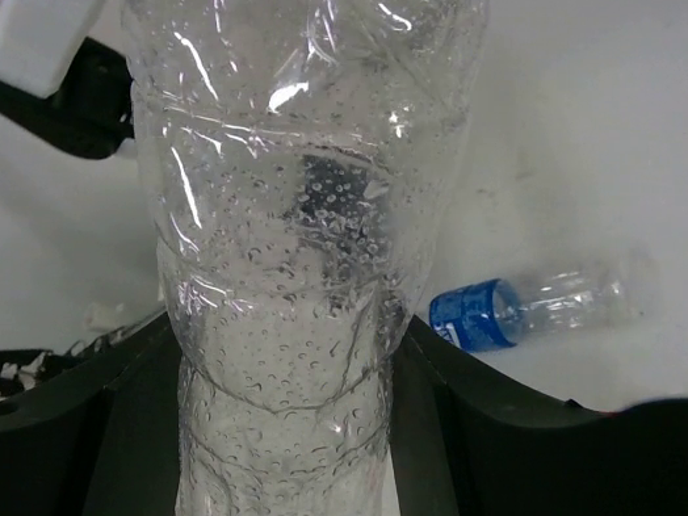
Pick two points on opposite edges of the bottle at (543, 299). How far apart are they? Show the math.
Real span ≈ 6.1 cm
Opposite edges: (537, 271), (551, 333)
Span in pixels = √((551 - 537)² + (333 - 271)²) = 64 px
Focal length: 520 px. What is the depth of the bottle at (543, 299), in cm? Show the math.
Distance = focal length × real span / span in pixels = 520 × 6.1 / 64 = 49.6 cm
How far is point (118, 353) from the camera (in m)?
0.101
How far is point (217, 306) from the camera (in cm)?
10.4
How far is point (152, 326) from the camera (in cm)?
11.9
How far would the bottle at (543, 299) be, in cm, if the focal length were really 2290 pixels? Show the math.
Distance = focal length × real span / span in pixels = 2290 × 6.1 / 64 = 218.3 cm
